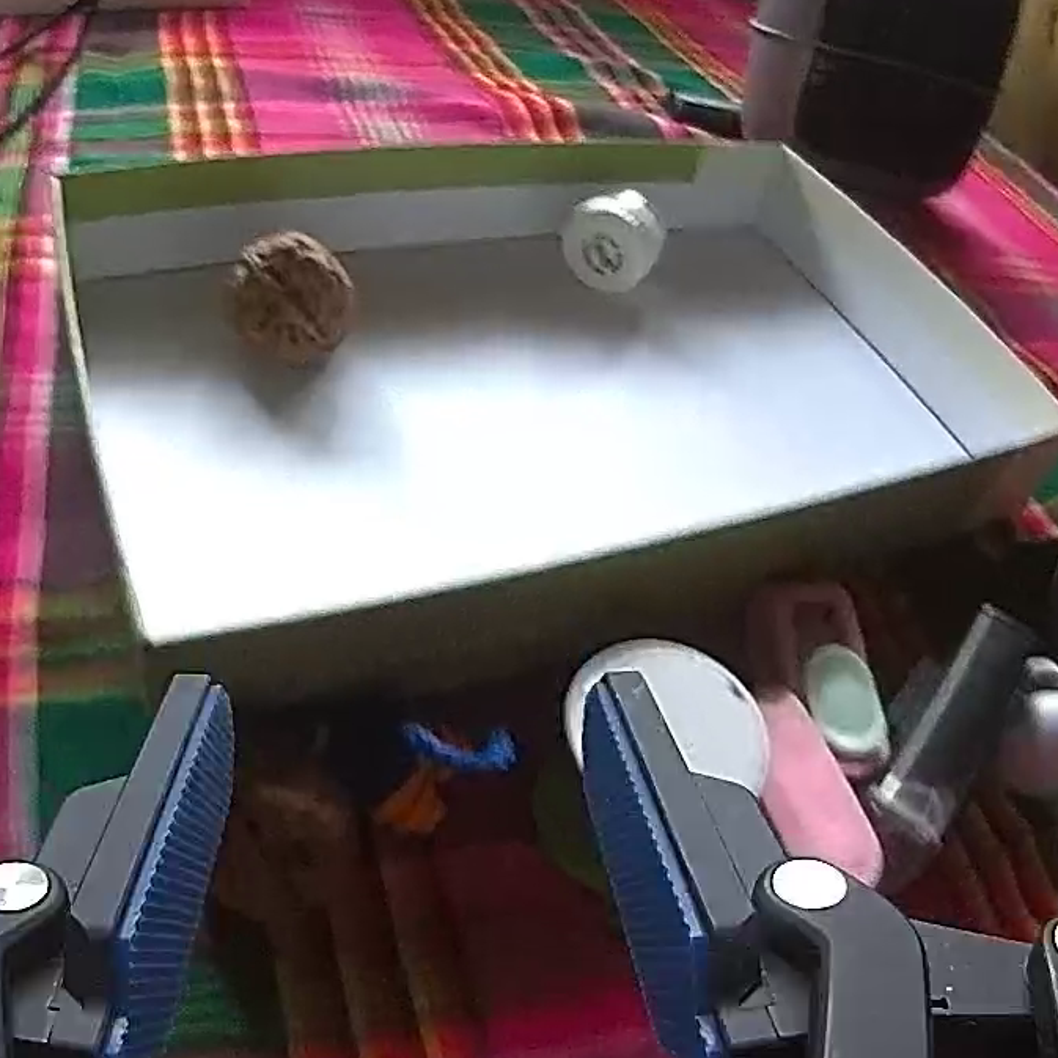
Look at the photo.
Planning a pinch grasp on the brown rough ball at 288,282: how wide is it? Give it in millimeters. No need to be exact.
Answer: approx. 32 mm
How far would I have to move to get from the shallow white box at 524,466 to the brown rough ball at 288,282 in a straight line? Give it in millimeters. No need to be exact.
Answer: approx. 70 mm
